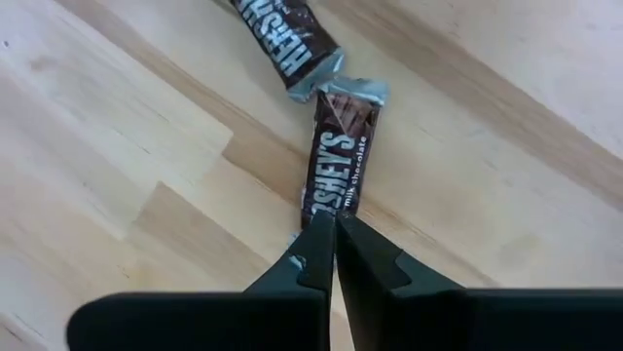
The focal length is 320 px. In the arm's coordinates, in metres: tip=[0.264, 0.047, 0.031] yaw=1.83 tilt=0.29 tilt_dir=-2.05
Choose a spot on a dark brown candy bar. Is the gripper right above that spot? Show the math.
Dark brown candy bar: at (336, 161)
Going straight down, the gripper lands at: (349, 206)
Error right in the image ~ -0.005 m
Error up in the image ~ 0.019 m
Image right, in the arm's axes = (cos(yaw), sin(yaw)) = (cos(1.83), sin(1.83)) = (-0.256, 0.967)
Image up, in the arm's axes = (-sin(yaw), cos(yaw)) = (-0.967, -0.256)
Move = error right * image right + error up * image up = -0.005 * (-0.256, 0.967) + 0.019 * (-0.967, -0.256) = (-0.017, -0.010) m
Target = tip + move = (0.264, 0.047) + (-0.017, -0.010) = (0.247, 0.037) m
Length of the move = sqrt((-0.017)**2 + (-0.010)**2) = 0.01972 m
Lined up (within 0.02 m)? 0.01972 < 0.02, so yes
